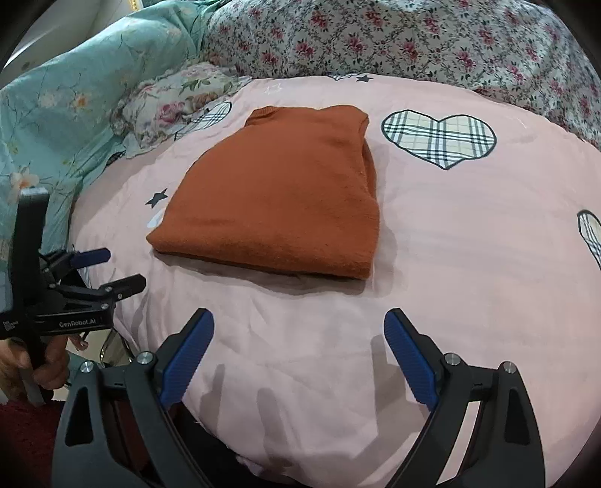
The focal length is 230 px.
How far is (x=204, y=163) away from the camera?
26.9 cm

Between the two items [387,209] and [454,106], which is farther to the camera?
[454,106]

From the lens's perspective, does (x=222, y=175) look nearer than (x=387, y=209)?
No

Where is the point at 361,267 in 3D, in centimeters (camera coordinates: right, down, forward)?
(4.0, 1.3, 14.4)

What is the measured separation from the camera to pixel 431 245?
166 mm

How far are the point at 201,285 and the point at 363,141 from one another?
0.24 meters

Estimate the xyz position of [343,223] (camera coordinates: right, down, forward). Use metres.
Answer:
(0.035, -0.018, 0.175)

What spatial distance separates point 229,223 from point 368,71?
569 mm

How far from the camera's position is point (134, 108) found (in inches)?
19.28

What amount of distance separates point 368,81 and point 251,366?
1.937 feet

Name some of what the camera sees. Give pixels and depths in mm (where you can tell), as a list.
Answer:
- rust-orange sweater (286, 203): 199 mm
- flowered quilt (413, 37)
- pink bedspread (450, 262): 151 mm
- teal quilt (56, 93)
- floral pillow (172, 101): 527 mm

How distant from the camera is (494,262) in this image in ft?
0.45

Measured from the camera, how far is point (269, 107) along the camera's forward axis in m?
0.38

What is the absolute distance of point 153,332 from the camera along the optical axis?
0.581 ft

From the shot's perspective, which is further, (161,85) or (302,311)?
(161,85)

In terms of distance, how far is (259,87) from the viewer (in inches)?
21.71

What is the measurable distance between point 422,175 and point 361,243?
15.6 cm

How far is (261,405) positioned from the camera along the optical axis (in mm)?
119
